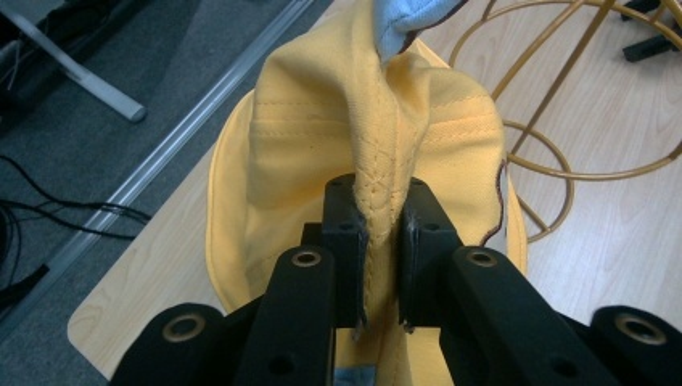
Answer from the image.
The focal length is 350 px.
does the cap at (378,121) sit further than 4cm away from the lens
Yes

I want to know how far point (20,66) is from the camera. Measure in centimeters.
149.2cm

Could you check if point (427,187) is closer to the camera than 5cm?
No

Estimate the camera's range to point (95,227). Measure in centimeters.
118.5cm

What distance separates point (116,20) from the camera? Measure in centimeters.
160.9cm

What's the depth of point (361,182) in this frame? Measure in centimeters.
8.8cm

